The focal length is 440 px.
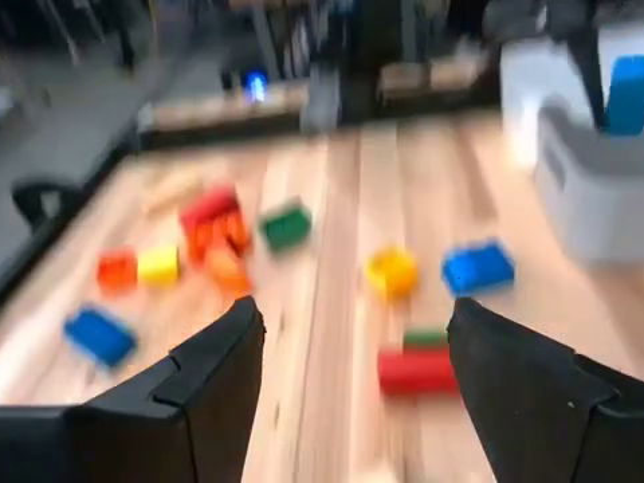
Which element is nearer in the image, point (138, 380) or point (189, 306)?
point (138, 380)

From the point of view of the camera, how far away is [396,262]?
0.356m

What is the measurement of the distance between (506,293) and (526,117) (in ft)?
0.594

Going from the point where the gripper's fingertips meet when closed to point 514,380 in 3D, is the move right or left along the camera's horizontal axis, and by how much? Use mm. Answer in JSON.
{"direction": "right", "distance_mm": 26}

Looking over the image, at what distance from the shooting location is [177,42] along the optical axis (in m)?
4.603

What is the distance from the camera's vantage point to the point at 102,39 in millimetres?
4564

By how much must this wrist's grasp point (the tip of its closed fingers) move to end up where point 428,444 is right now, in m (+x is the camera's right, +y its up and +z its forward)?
(0.056, -0.103, 0.151)

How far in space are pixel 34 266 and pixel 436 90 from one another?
0.544 meters

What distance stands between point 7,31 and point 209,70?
2.298 metres

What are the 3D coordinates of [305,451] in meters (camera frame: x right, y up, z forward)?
(-0.011, -0.132, 0.271)

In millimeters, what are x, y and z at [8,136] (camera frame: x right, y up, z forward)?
(-2650, 891, 3596)

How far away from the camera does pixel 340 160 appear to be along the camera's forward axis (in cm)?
53.6

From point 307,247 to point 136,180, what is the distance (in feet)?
1.027

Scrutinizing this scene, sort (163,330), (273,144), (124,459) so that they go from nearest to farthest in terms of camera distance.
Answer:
(124,459)
(163,330)
(273,144)

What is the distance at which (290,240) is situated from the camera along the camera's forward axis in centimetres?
42.3

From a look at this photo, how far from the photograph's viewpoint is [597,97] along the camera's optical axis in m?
0.305

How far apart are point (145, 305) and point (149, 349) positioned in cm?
5.6

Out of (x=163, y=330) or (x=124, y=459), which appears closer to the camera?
(x=124, y=459)

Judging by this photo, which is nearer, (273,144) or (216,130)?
(273,144)

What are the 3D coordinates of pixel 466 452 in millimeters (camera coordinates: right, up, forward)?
(85, -124, 254)

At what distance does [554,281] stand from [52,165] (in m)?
3.355

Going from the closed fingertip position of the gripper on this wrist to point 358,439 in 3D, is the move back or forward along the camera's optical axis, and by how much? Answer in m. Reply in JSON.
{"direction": "forward", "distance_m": 0.162}

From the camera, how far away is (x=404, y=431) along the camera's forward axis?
0.270 m

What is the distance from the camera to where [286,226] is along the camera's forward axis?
1.389ft

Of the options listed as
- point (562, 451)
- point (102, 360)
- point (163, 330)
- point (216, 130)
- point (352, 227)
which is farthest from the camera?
point (216, 130)

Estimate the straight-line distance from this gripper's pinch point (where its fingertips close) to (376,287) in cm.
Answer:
25.6

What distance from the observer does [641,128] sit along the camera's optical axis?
29.5 centimetres
